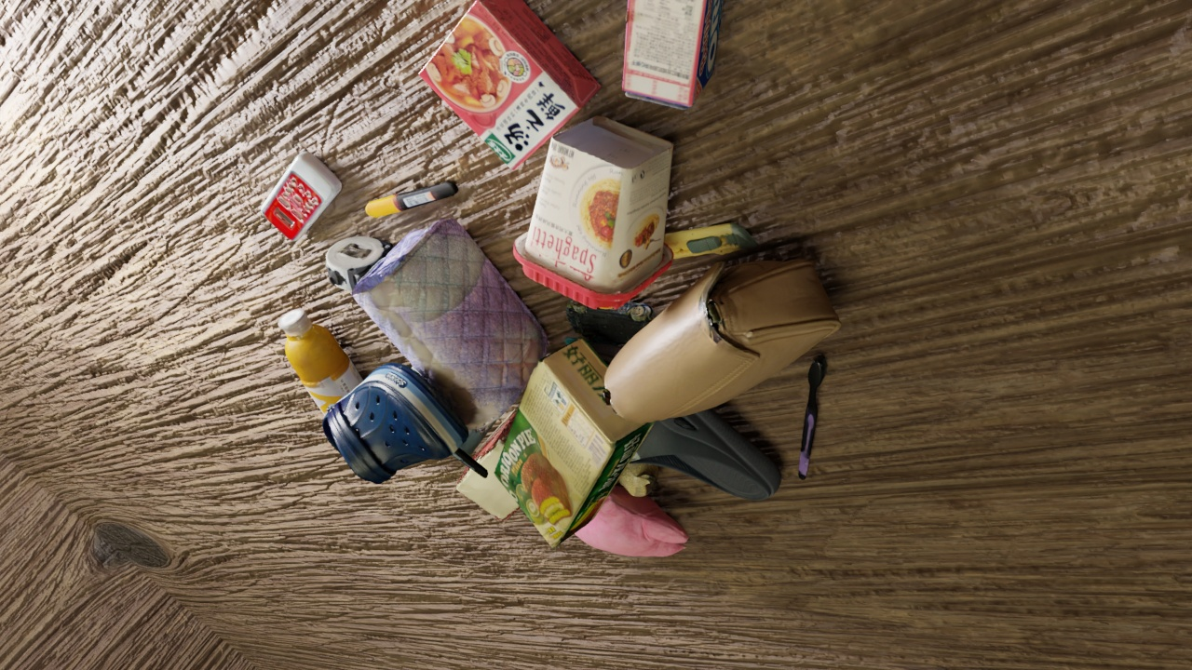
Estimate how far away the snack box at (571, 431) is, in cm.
88.6
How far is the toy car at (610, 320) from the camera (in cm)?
84.5
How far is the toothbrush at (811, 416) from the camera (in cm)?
84.3
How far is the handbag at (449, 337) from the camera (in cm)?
87.6
